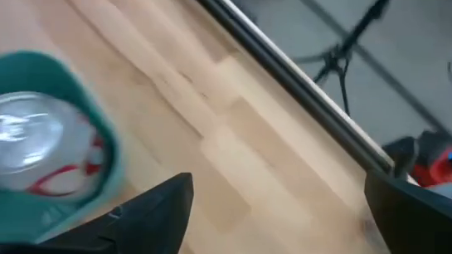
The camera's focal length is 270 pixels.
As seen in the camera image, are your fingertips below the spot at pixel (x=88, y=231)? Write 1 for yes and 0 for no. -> 0
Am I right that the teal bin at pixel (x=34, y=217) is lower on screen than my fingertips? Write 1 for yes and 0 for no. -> 1
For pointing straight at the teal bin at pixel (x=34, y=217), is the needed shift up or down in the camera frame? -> down
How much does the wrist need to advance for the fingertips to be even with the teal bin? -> about 11.2cm
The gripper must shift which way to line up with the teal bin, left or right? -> left
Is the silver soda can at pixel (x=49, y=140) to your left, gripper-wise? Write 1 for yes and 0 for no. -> 1
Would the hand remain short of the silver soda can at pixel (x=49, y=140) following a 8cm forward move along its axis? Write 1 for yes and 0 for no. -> 0
